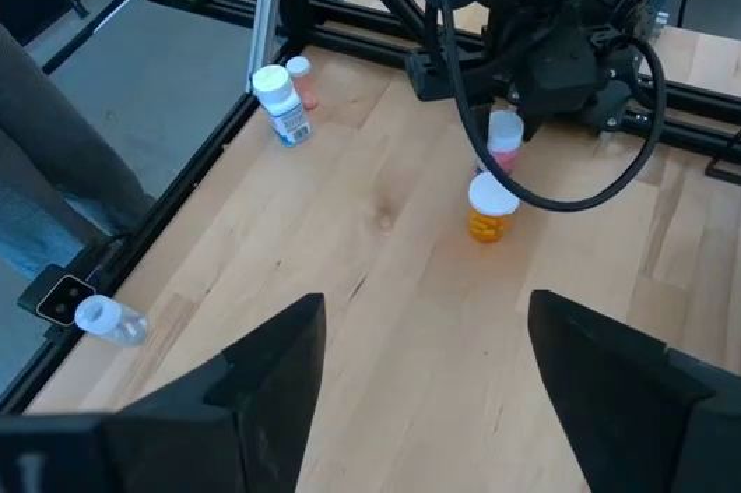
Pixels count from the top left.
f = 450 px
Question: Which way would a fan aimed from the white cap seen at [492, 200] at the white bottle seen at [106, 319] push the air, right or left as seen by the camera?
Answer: Left.

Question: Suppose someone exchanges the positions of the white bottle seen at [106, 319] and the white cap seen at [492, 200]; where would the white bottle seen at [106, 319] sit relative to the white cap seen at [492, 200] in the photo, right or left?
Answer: Right.

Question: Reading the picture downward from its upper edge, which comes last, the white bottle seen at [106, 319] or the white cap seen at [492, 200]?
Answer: The white bottle.

